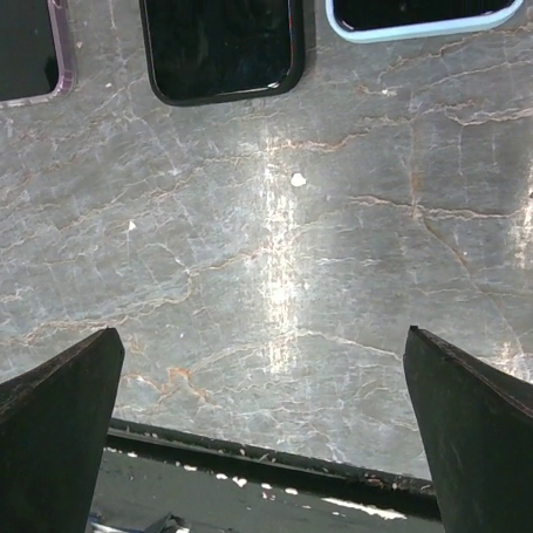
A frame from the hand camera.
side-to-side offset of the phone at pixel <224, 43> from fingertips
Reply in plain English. From here, 1.6 centimeters to the left.
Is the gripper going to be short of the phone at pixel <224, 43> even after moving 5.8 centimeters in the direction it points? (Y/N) Y
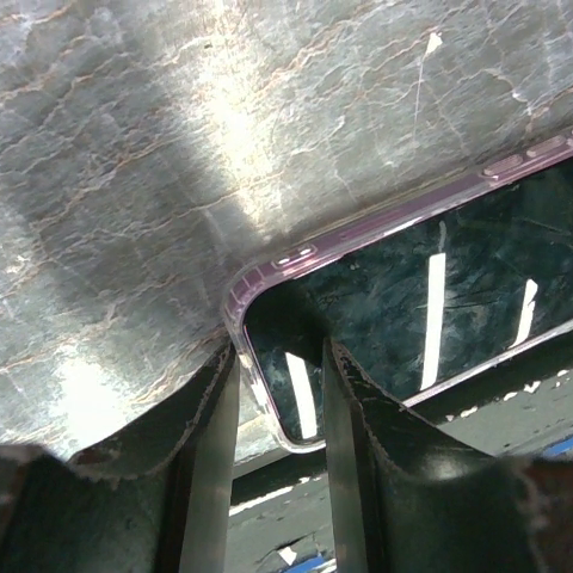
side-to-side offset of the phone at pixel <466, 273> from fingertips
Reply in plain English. From here, 5.6 centimeters to the right.
